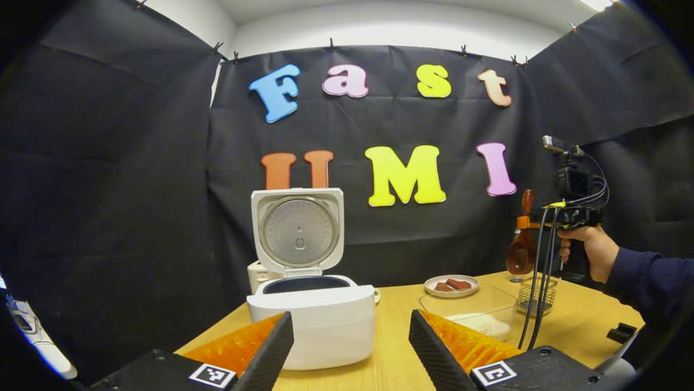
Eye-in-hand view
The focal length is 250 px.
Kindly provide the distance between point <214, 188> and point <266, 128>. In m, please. ~0.395 m
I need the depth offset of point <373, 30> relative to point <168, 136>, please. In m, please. ~0.403 m
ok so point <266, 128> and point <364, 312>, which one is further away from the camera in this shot point <266, 128>
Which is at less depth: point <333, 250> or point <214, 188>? point <333, 250>
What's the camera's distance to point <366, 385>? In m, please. ~0.290 m
